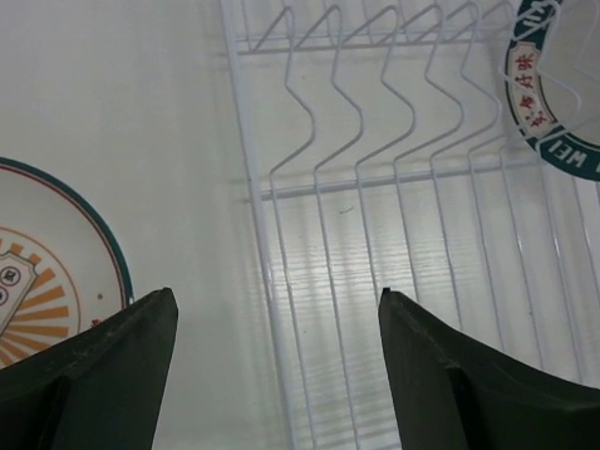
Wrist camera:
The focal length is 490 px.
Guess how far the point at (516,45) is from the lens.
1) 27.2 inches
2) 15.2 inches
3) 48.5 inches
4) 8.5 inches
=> 2) 15.2 inches
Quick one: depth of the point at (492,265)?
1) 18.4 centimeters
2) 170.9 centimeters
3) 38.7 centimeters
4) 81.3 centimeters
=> 3) 38.7 centimeters
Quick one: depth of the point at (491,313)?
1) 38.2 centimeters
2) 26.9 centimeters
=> 1) 38.2 centimeters
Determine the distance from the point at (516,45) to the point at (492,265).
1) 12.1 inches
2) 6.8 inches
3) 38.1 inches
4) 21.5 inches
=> 2) 6.8 inches
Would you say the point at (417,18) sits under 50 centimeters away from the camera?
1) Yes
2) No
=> 1) Yes
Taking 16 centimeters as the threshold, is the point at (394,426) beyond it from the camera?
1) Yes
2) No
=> 1) Yes
